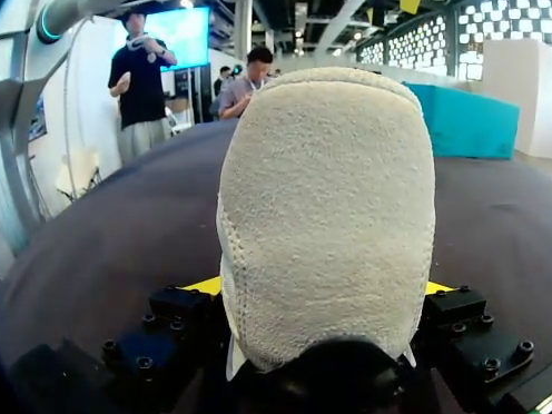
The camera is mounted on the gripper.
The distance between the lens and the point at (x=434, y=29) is 370.5 cm.
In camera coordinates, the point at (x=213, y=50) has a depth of 428.4 cm.
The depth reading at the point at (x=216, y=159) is 42.1 cm.
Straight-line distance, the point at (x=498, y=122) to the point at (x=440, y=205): 34.9 cm.
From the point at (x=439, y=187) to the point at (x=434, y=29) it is 684.9 cm.
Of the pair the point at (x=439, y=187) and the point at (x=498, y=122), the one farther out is the point at (x=498, y=122).
